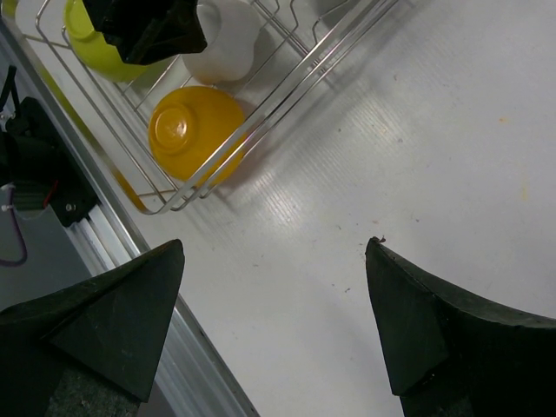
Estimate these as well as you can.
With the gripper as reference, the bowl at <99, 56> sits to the left.
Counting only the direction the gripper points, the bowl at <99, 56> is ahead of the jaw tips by 0.291 m.
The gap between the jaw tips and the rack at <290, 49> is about 0.304 m.
